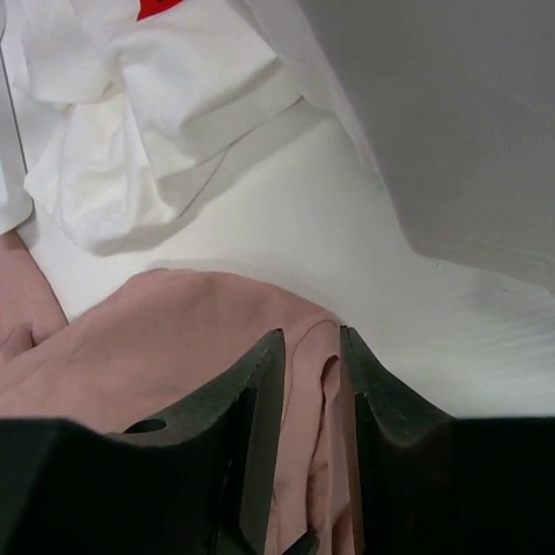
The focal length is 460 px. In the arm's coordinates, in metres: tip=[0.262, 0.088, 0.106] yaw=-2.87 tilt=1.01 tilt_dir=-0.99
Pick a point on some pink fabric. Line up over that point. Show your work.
Pink fabric: pixel (177, 326)
Going straight down, the gripper lands at: (392, 329)
Error right in the picture ≈ -0.120 m
Error up in the picture ≈ 0.001 m
Picture right, in the arm's axes = (cos(yaw), sin(yaw)) = (cos(-2.87), sin(-2.87)) = (-0.963, -0.268)
Picture up, in the arm's axes = (-sin(yaw), cos(yaw)) = (0.268, -0.963)
Move = error right × picture right + error up × picture up = -0.120 × (-0.963, -0.268) + 0.001 × (0.268, -0.963) = (0.116, 0.031) m
Goal = tip + move = (0.262, 0.088) + (0.116, 0.031) = (0.378, 0.119) m
Distance to move = √(0.116² + 0.031²) = 0.120 m
Lined up before the move (within 0.02 m)? 0.120 ≥ 0.02, so no
